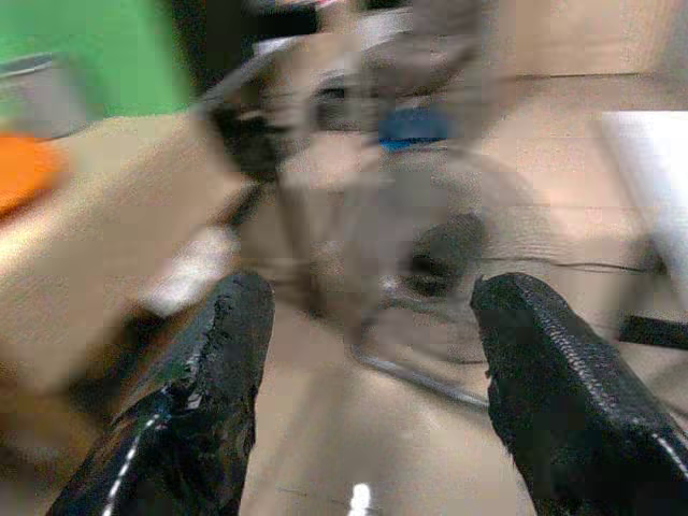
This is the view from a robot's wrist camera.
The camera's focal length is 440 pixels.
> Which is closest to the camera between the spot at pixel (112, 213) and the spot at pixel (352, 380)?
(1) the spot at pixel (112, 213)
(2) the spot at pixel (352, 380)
(1) the spot at pixel (112, 213)
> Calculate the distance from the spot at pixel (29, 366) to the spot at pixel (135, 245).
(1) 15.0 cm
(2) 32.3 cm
(1) 15.0 cm
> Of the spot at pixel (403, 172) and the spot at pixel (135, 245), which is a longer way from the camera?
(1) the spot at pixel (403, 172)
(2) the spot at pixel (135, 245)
(1) the spot at pixel (403, 172)
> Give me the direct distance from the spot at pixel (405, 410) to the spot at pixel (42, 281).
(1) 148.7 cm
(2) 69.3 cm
(2) 69.3 cm
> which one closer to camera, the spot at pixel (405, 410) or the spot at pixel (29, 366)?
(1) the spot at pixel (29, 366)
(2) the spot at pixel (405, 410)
(1) the spot at pixel (29, 366)
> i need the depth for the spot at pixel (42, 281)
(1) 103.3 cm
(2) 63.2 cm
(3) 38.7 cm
(3) 38.7 cm
